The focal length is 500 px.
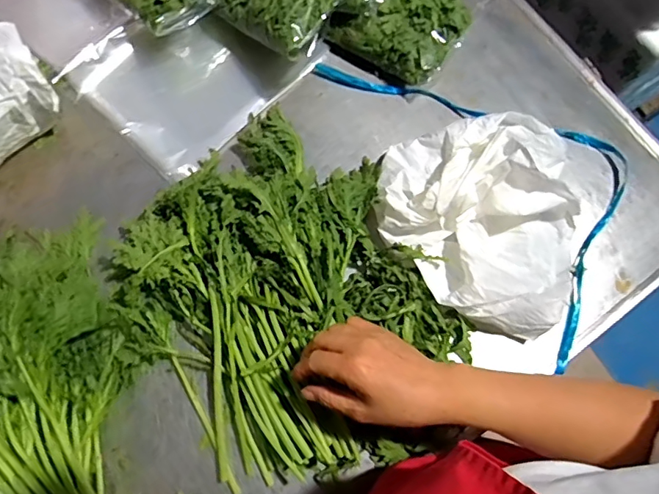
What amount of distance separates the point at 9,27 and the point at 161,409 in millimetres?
421

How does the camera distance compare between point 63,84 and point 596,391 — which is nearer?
point 596,391

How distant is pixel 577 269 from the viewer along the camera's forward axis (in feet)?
1.761

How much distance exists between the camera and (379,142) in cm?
58.8

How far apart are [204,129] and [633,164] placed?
0.498m

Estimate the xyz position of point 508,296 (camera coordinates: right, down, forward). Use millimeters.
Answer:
(176, 48, 488)

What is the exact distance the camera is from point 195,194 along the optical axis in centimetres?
50.2

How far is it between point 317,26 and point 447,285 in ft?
1.019

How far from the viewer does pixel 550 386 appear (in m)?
0.402

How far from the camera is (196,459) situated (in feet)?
1.571

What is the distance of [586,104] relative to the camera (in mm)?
604

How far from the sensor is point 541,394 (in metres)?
0.397

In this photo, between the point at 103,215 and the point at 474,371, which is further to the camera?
the point at 103,215

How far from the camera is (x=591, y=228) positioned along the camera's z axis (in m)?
0.542

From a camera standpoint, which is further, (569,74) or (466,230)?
(569,74)

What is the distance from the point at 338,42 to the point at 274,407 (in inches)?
16.66

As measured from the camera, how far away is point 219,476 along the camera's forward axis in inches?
18.49

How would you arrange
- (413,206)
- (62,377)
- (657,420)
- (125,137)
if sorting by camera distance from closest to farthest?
(657,420) → (62,377) → (413,206) → (125,137)

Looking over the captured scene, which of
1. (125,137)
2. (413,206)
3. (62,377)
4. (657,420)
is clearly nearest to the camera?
(657,420)

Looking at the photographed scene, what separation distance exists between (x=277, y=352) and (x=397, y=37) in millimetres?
383

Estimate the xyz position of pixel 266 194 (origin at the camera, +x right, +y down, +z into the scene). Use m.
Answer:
(-0.065, -0.054, 0.511)

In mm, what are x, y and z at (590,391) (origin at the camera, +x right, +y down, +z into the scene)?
(209, 116, 397)

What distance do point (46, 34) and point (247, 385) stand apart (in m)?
0.500
